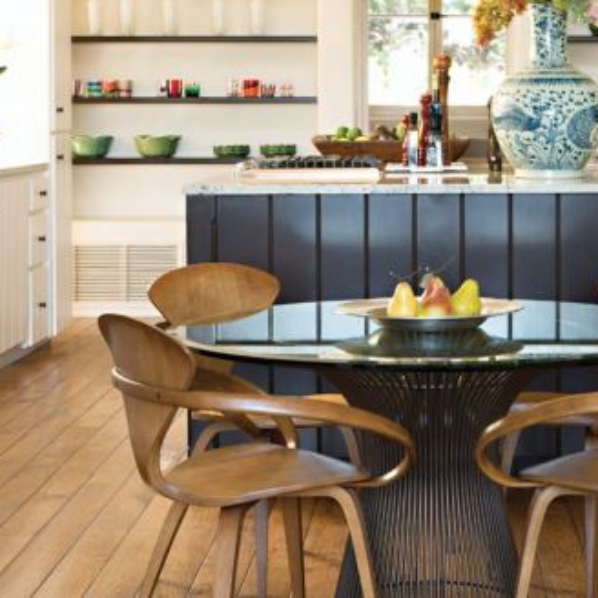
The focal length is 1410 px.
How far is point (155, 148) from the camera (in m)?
8.164
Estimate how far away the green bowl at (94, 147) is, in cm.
819.5
